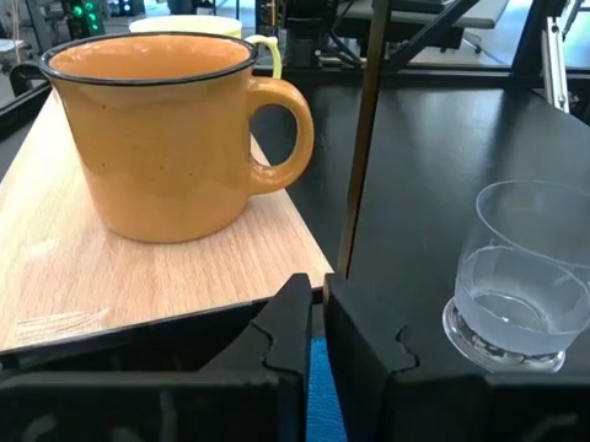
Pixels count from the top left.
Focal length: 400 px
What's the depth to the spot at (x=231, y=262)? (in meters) About 0.222 m.
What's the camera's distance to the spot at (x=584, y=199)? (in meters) About 0.223 m.
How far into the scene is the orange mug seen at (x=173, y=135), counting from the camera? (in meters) About 0.191 m.
